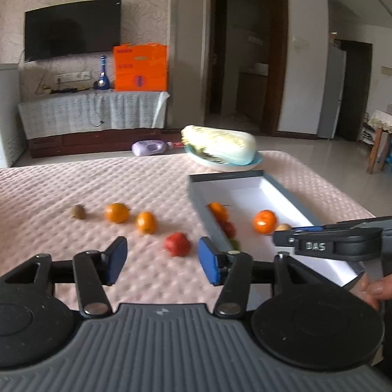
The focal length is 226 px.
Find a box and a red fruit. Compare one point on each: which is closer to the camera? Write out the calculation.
Box: pixel (242, 193), depth: about 44.0 cm
Red fruit: pixel (177, 244), depth: about 28.7 cm
Depths: 28.7 < 44.0
Closer: red fruit
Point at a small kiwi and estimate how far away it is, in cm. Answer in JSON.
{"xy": [78, 211], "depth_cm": 35.6}
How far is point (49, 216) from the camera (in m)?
0.361
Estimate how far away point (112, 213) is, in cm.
34.6
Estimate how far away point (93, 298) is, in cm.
6.3
